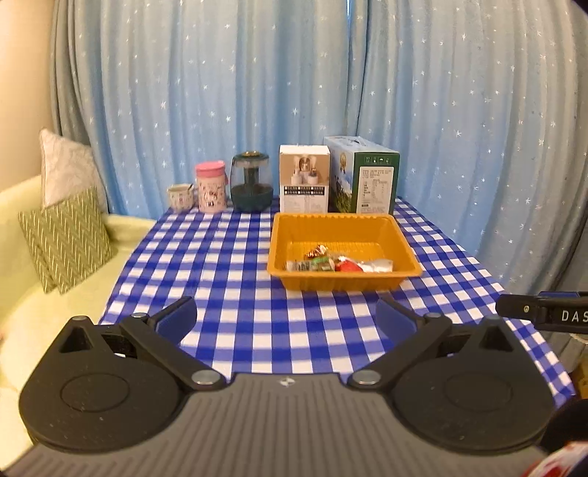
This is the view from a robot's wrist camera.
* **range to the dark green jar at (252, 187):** 31 inches
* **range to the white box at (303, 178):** 28 inches
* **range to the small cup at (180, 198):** 31 inches
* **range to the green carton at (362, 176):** 25 inches
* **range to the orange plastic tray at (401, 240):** 21 inches
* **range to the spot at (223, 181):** 31 inches
